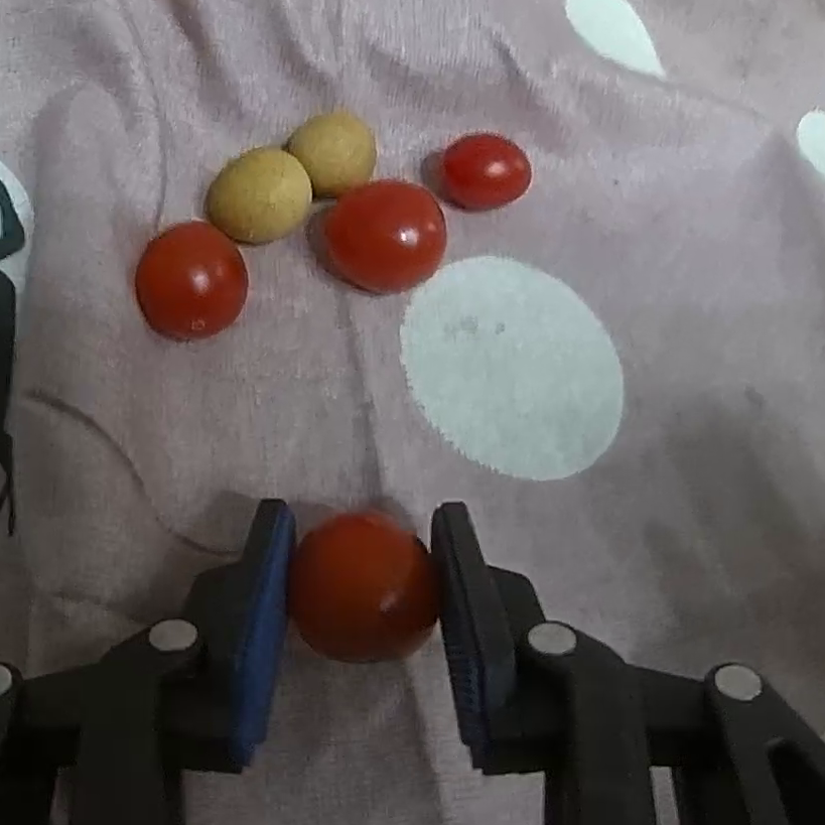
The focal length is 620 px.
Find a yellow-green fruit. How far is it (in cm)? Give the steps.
Position in the image: (259, 195)
Opposite edges: (223, 167), (298, 225)
Apparent size = √((298 - 223)² + (225 - 167)²) = 95 px
True size ≈ 2.6 cm
Distance = focal length · true size / apparent size = 620 · 2.6 / 95 = 17.0 cm
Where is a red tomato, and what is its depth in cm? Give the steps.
Position in the image: (192, 282)
Opposite edges: (166, 230), (215, 334)
Apparent size = √((215 - 166)² + (334 - 230)²) = 115 px
True size ≈ 2.7 cm
Distance = focal length · true size / apparent size = 620 · 2.7 / 115 = 14.6 cm
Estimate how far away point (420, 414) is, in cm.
15.5
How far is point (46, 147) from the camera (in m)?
0.126
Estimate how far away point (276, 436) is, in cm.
14.2
